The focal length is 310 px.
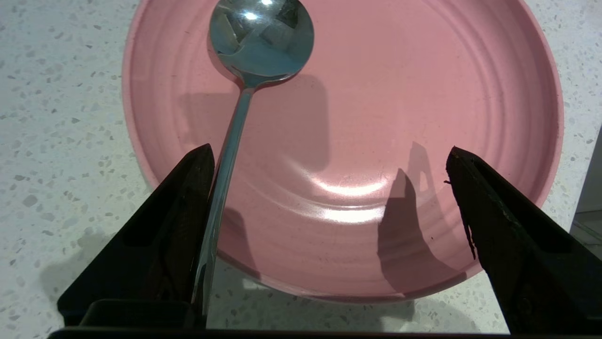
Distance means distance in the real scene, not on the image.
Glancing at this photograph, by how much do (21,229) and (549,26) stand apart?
0.959 feet

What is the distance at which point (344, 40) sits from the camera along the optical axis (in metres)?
0.161

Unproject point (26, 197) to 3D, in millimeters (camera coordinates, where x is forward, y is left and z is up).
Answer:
(130, 115, -9)

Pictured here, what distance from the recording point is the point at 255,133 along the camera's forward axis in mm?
143

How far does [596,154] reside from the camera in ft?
0.543

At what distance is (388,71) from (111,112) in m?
0.139

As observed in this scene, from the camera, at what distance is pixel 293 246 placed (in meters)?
0.132

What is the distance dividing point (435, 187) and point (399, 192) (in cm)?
1.9

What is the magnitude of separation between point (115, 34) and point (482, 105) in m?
0.192

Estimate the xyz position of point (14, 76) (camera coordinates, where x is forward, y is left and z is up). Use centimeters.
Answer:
(14.3, 13.1, 4.6)

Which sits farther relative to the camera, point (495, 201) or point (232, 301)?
point (232, 301)

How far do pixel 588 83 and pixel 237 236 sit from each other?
0.214 m

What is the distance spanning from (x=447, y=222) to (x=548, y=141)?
6.4 centimetres

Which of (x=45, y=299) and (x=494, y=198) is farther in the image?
(x=45, y=299)

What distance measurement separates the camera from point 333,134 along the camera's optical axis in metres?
0.149

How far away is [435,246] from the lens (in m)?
0.138

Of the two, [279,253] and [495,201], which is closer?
[495,201]

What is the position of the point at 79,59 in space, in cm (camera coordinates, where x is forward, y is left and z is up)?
(14.8, 10.6, 5.7)

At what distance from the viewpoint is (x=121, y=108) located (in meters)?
0.145

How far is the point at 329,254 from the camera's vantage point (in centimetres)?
13.3

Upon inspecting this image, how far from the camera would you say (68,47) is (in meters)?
0.149
